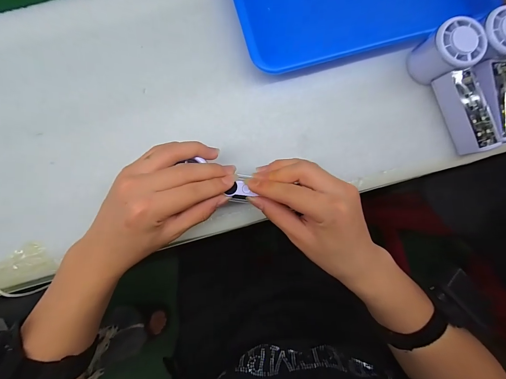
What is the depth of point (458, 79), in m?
0.29
